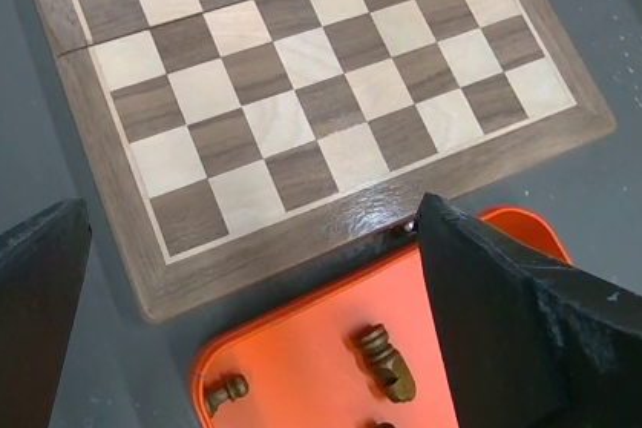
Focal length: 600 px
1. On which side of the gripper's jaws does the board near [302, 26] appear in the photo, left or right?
Right
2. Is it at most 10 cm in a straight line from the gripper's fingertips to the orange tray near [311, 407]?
No
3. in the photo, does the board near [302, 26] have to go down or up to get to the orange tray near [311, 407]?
Down
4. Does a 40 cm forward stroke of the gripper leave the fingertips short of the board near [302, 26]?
No
